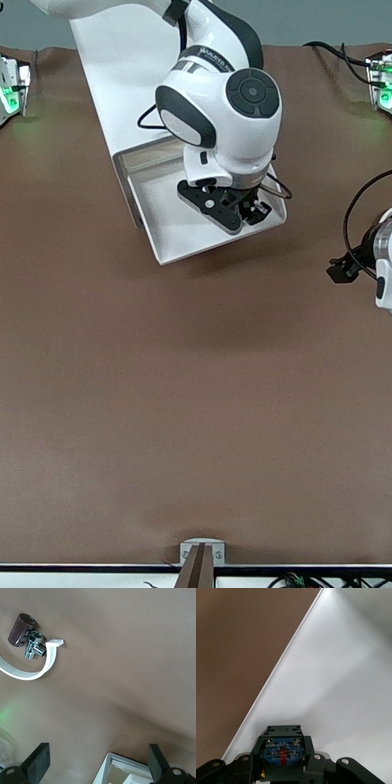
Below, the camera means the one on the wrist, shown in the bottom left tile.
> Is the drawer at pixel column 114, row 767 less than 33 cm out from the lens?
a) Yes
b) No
b)
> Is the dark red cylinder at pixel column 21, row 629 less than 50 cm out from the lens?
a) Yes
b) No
a)
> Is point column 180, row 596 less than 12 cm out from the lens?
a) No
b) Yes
a)
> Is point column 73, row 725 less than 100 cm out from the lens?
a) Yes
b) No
a)
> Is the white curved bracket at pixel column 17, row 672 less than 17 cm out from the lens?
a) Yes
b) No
b)
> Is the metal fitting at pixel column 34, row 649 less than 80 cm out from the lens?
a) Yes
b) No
a)
